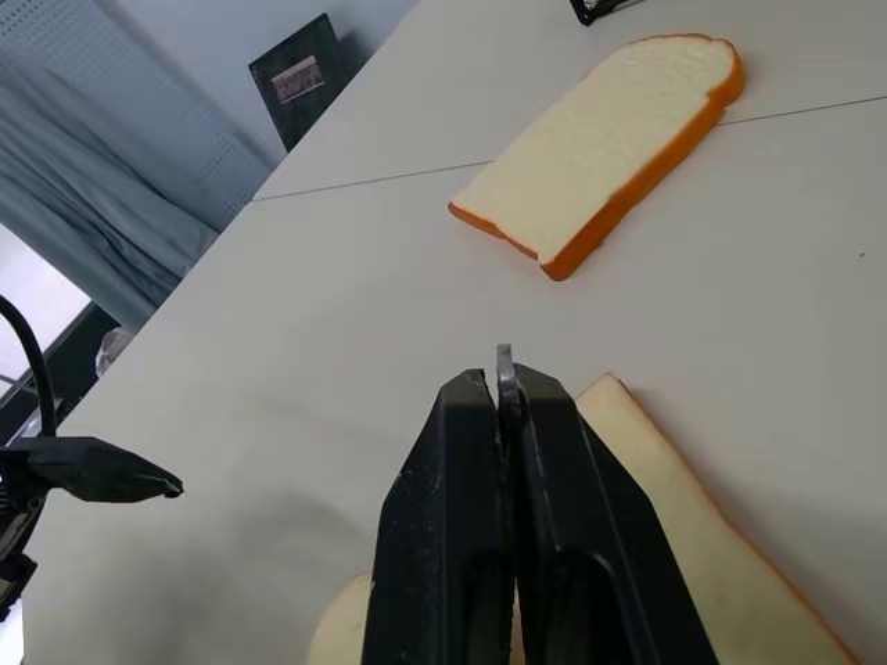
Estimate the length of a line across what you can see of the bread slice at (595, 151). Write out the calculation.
Actual size ≈ 13.4 cm
Opposite edges: (507, 240), (710, 37)
Apparent size = √((710 - 507)² + (240 - 37)²) = 287 px
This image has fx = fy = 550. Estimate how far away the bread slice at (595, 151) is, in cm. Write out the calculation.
Distance from the camera = focal length · actual size / apparent size = 550 · 13.4 / 287 = 25.7 cm
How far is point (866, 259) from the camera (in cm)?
15.7
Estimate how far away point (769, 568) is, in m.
0.118
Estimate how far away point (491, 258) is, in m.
0.273
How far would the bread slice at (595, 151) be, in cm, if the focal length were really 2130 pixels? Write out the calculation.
Distance from the camera = focal length · actual size / apparent size = 2130 · 13.4 / 287 = 99.4 cm
